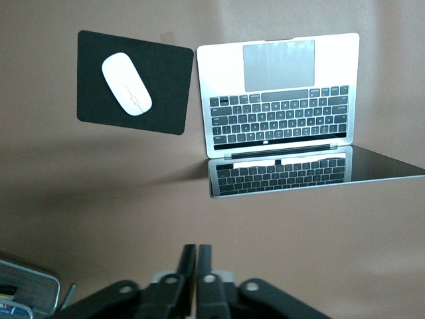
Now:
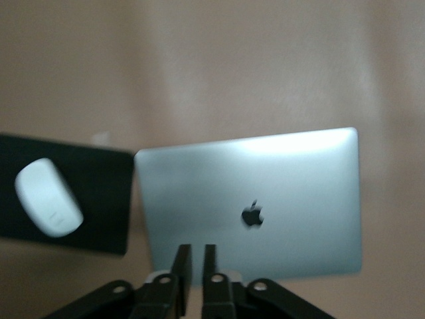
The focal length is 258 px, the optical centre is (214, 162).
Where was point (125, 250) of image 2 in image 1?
[183, 130]
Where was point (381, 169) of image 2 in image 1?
[373, 66]
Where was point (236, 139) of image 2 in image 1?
[272, 40]
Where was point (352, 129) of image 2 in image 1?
[356, 34]
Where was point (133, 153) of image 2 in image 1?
[194, 48]
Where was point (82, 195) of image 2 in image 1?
[150, 84]
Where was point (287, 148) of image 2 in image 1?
[309, 48]
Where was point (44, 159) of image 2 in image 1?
[120, 53]
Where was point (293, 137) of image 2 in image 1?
[314, 39]
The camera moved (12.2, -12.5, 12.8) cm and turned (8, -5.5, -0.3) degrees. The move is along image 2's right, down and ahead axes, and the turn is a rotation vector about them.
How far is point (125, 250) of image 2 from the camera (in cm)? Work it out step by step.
Match in image 1: (183, 130)
Lens distortion: small
With the camera's turn undone = (183, 130) rotated by (-8, 5.5, 0.3) degrees = (208, 166)
Shift in y = 166 - 250 = -84 px
Pixels from centre = 166 - 162 = 4 px
Depth = (focal length · move down - pixels from centre · move ahead) / shift = (258 · (-12.5) - 4 · 12.8) / (-84) = (-3225 - 51.2) / (-84) = -3276.2 / (-84) = 39.0 cm
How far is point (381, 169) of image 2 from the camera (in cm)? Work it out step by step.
Match in image 1: (373, 66)
Lens distortion: small
With the camera's turn undone = (373, 66) rotated by (-8, 5.5, 0.3) degrees = (402, 101)
Shift in y = 101 - 169 = -68 px
Pixels from centre = 101 - 162 = -61 px
Depth = (focal length · move down - pixels from centre · move ahead) / shift = (258 · (-12.5) - (-61) · 12.8) / (-68) = (-3225 - (-780.8)) / (-68) = -2444.2 / (-68) = 35.9 cm
